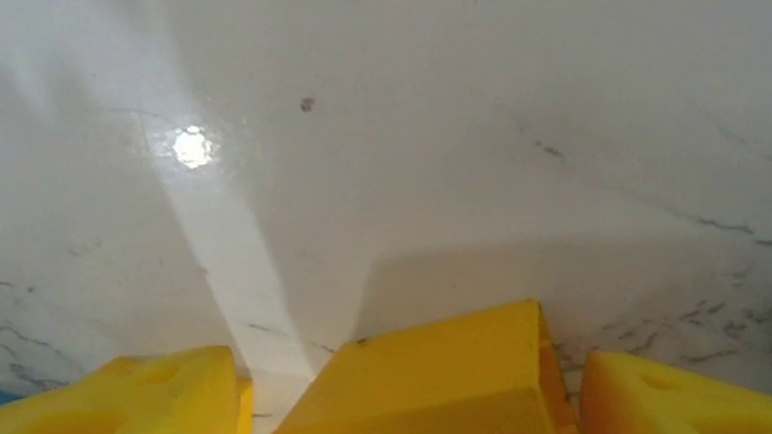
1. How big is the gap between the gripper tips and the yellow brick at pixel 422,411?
0.016 m.
